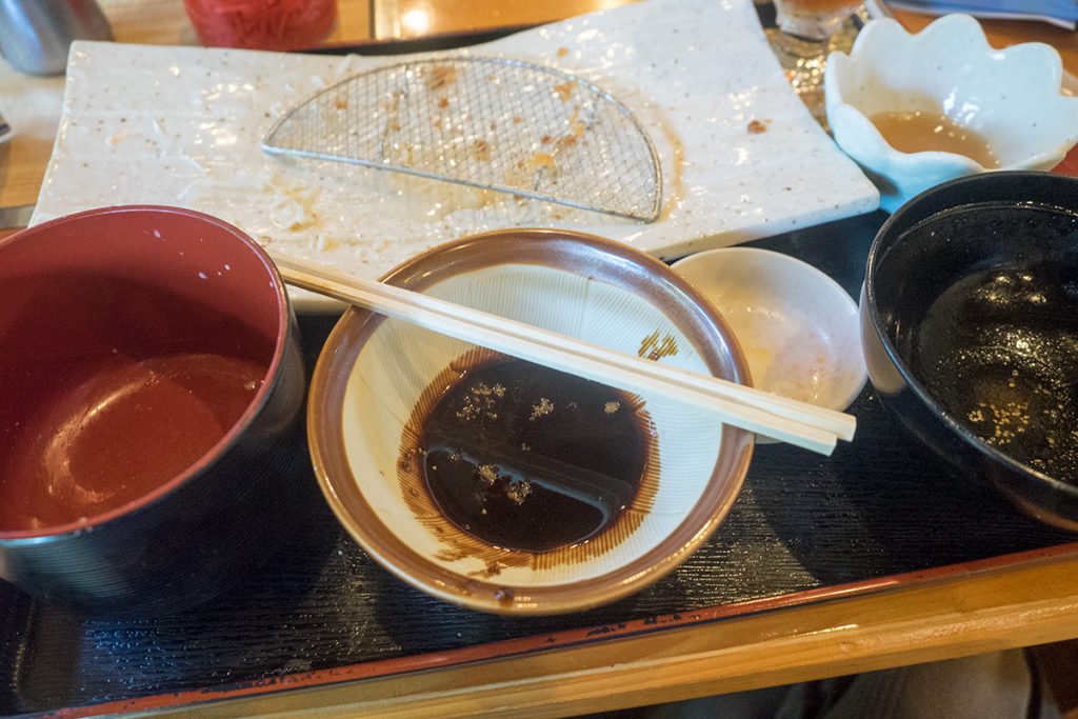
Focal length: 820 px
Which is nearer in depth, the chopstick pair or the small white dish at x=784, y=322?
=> The chopstick pair
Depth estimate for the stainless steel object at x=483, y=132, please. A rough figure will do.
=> 15 inches
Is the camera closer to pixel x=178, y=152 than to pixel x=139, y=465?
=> No
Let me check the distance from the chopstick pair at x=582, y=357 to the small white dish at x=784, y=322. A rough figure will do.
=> 4 inches
